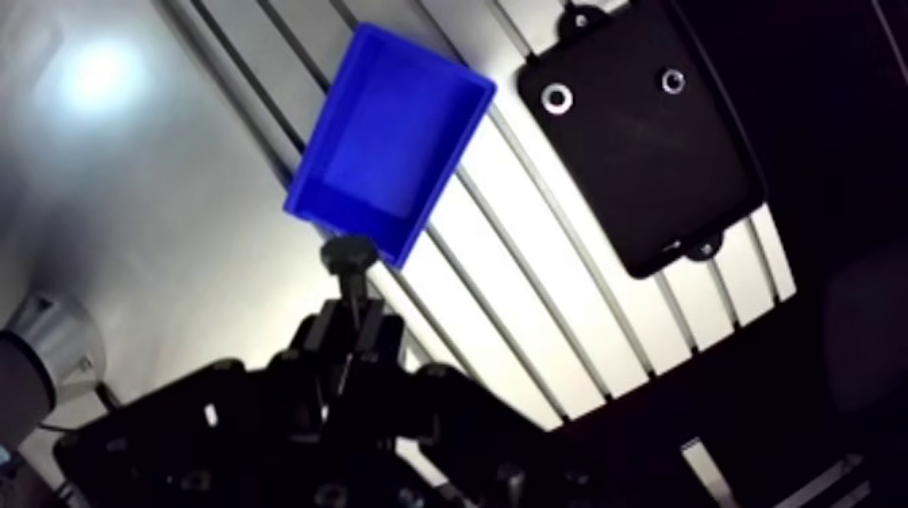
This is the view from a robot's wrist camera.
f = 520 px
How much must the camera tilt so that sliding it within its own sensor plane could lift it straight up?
69°.
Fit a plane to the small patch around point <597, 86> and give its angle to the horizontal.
2°.
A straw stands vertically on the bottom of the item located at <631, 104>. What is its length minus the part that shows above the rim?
1.1 cm.
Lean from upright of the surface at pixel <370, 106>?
87°.
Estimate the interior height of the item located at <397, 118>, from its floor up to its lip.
6.8 cm.
